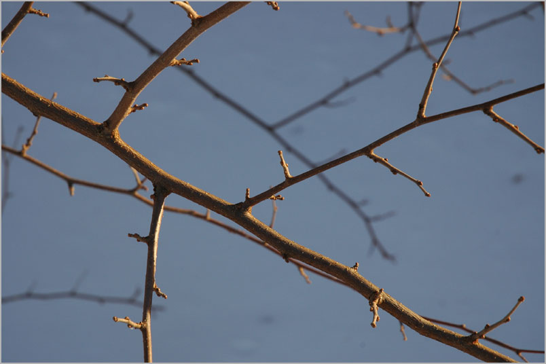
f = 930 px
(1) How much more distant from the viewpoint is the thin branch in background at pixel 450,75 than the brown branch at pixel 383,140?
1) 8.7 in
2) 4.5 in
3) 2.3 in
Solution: 1) 8.7 in
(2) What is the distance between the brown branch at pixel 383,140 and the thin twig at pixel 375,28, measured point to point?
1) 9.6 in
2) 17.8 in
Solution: 1) 9.6 in
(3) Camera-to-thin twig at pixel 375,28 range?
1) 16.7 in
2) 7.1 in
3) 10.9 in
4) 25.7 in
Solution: 4) 25.7 in
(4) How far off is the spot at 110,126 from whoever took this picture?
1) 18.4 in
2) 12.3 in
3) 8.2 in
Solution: 1) 18.4 in
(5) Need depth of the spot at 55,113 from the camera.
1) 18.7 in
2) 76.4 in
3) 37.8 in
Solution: 1) 18.7 in
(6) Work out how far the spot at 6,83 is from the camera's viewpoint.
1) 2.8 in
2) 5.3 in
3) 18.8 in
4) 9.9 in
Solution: 3) 18.8 in
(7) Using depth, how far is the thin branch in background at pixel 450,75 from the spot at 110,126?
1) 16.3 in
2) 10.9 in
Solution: 2) 10.9 in
